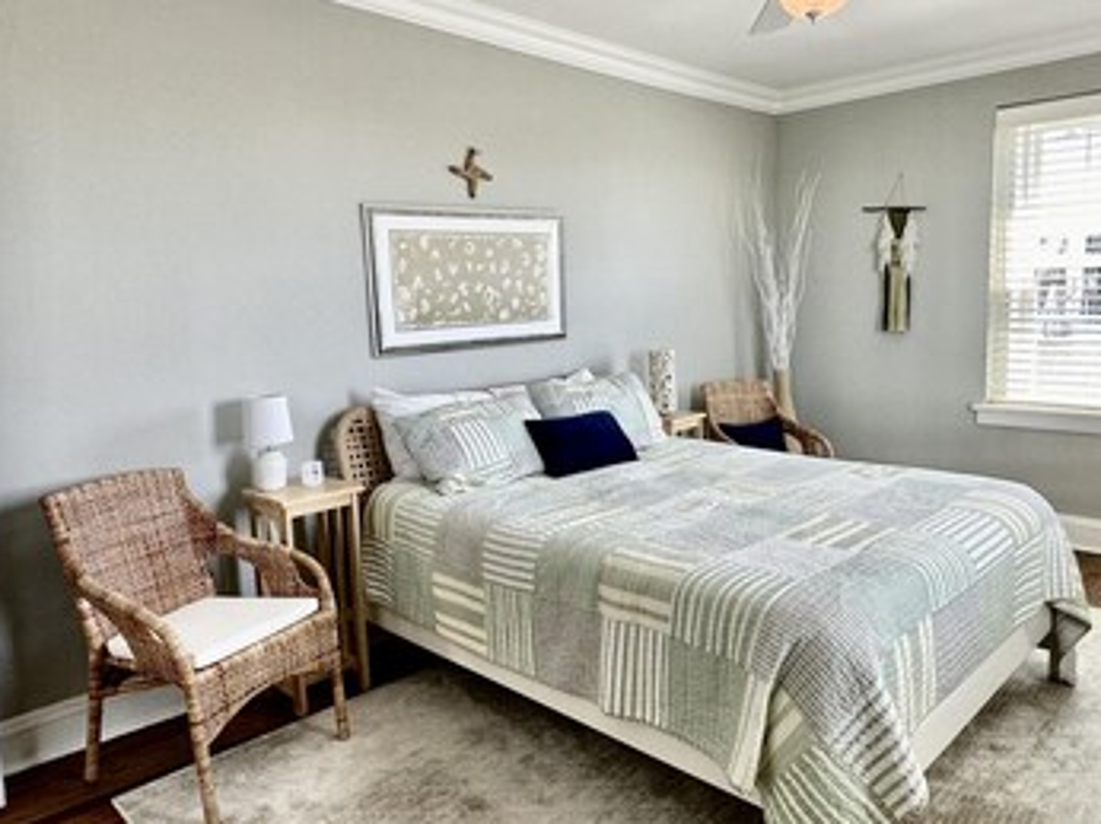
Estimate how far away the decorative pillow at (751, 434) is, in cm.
479.7
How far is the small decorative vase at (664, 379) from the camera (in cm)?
463.3
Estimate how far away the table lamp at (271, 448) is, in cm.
300.8
